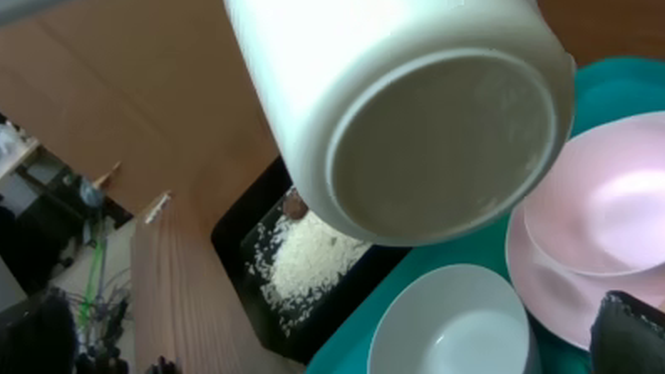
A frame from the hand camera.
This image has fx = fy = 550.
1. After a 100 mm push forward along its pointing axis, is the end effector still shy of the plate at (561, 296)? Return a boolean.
true
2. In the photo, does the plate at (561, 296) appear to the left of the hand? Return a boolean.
false
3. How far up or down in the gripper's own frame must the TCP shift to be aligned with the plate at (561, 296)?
down: 189 mm
